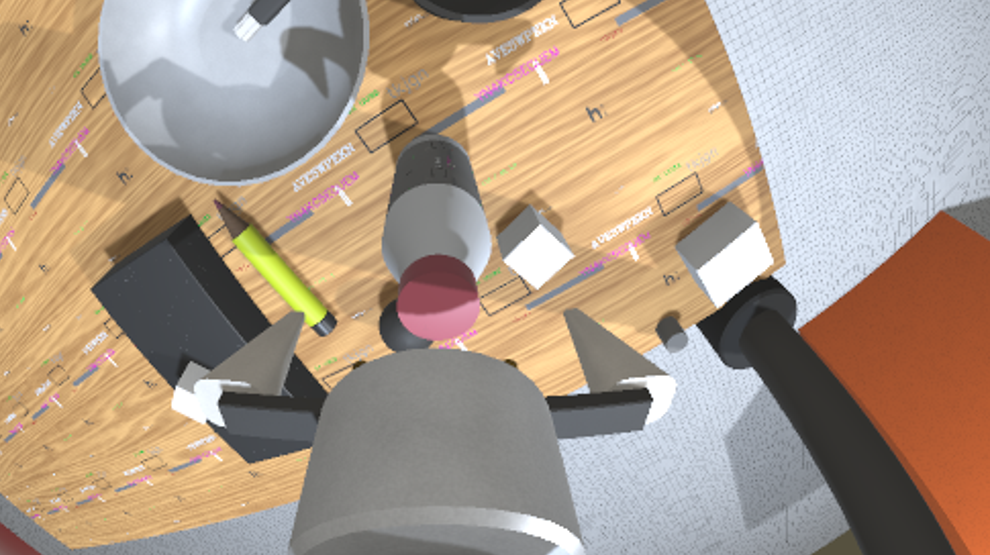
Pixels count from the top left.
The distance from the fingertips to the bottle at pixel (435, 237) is 3.4 cm.
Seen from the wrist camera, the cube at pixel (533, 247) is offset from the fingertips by 6.4 cm to the right.
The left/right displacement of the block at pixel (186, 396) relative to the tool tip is 18.2 cm to the left.
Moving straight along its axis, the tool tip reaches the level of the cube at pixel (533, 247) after 13.1 cm.
